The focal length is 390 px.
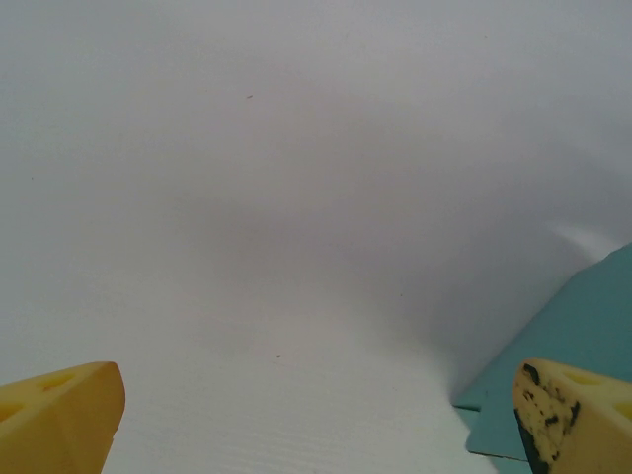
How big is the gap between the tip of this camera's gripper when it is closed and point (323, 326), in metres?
0.147

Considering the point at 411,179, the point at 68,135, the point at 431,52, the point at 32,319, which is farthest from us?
the point at 431,52

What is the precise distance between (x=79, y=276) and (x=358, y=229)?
17.2cm

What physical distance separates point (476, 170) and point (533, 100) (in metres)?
0.104

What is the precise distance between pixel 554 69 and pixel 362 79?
0.649 ft

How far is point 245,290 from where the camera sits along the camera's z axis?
235 mm

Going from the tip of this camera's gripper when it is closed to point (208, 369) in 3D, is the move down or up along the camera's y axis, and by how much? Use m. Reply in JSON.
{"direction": "down", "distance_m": 0.040}

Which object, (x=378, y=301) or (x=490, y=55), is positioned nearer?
(x=378, y=301)

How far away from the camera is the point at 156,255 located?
9.01 inches

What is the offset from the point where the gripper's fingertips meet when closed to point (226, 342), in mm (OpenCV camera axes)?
(-52, 26, 130)

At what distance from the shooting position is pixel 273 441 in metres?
0.213

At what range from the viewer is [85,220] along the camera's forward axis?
0.740ft

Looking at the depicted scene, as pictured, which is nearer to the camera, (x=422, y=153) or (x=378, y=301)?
(x=378, y=301)

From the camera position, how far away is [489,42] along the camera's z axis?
13.78 inches

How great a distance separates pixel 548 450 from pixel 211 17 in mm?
321

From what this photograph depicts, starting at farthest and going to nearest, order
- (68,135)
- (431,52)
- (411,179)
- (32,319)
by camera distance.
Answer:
(431,52)
(411,179)
(68,135)
(32,319)

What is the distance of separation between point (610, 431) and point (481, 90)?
0.323 meters

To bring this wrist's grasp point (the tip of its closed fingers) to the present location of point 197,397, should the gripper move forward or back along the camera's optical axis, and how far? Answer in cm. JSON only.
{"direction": "forward", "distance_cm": 11.8}

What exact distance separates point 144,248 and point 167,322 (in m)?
0.046

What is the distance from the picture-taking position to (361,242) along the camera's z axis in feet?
0.858

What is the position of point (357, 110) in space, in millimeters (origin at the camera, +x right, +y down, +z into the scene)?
(34, -96, 294)

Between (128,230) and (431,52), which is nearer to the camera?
(128,230)

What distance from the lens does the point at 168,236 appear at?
234mm

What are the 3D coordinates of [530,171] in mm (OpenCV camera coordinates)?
(179, -54, 315)

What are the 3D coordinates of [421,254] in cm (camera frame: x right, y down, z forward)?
(7.6, 1.2, 26.9)

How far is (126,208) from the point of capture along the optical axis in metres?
0.233

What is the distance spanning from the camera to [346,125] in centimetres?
28.7
